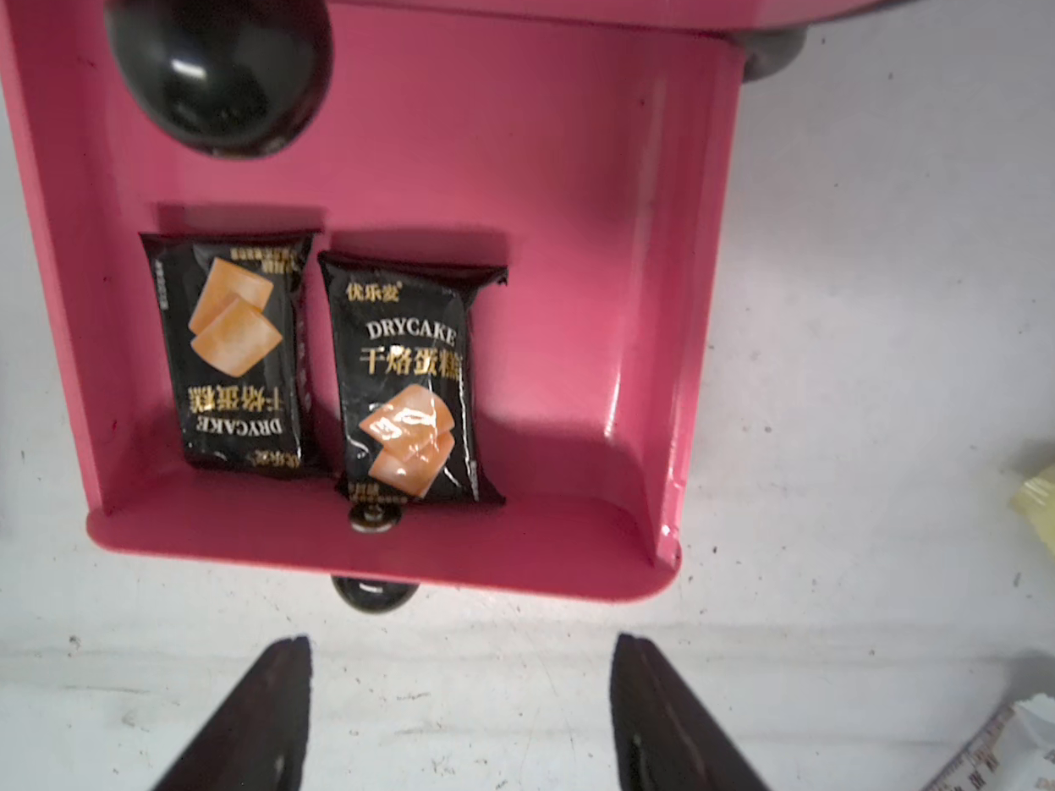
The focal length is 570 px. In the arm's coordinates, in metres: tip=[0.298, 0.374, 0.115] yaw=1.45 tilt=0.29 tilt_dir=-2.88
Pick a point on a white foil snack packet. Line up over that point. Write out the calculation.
White foil snack packet: at (1043, 788)
Where the gripper would land: (503, 450)
Gap right in the image ≈ 0.186 m
Gap up in the image ≈ -0.106 m
Image right, in the arm's axes = (cos(yaw), sin(yaw)) = (cos(1.45), sin(1.45)) = (0.121, 0.993)
Image up, in the arm's axes = (-sin(yaw), cos(yaw)) = (-0.993, 0.121)
Move = gap right · image right + gap up · image up = 0.186 · (0.121, 0.993) + (-0.106) · (-0.993, 0.121) = (0.128, 0.172) m
Goal = tip + move = (0.298, 0.374) + (0.128, 0.172) = (0.426, 0.546) m
Distance to move = √(0.128² + 0.172²) = 0.214 m
Lined up before the move (within 0.02 m)? 0.214 ≥ 0.02, so no
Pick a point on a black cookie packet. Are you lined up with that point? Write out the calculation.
Black cookie packet: at (225, 280)
Where the gripper would land: (503, 450)
Gap right in the image ≈ -0.082 m
Gap up in the image ≈ 0.054 m
Image right, in the arm's axes = (cos(yaw), sin(yaw)) = (cos(1.45), sin(1.45)) = (0.121, 0.993)
Image up, in the arm's axes = (-sin(yaw), cos(yaw)) = (-0.993, 0.121)
Move = gap right · image right + gap up · image up = -0.082 · (0.121, 0.993) + 0.054 · (-0.993, 0.121) = (-0.064, -0.075) m
Goal = tip + move = (0.298, 0.374) + (-0.064, -0.075) = (0.234, 0.299) m
Distance to move = √((-0.064)² + (-0.075)²) = 0.099 m
Lined up (within 0.02 m)? 0.099 ≥ 0.02, so no
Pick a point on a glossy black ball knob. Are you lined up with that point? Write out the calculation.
Glossy black ball knob: at (214, 2)
Where the gripper would land: (503, 450)
Gap right in the image ≈ -0.037 m
Gap up in the image ≈ 0.097 m
Image right, in the arm's axes = (cos(yaw), sin(yaw)) = (cos(1.45), sin(1.45)) = (0.121, 0.993)
Image up, in the arm's axes = (-sin(yaw), cos(yaw)) = (-0.993, 0.121)
Move = gap right · image right + gap up · image up = -0.037 · (0.121, 0.993) + 0.097 · (-0.993, 0.121) = (-0.101, -0.025) m
Goal = tip + move = (0.298, 0.374) + (-0.101, -0.025) = (0.197, 0.349) m
Distance to move = √((-0.101)² + (-0.025)²) = 0.104 m
Lined up (within 0.02 m)? 0.104 ≥ 0.02, so no
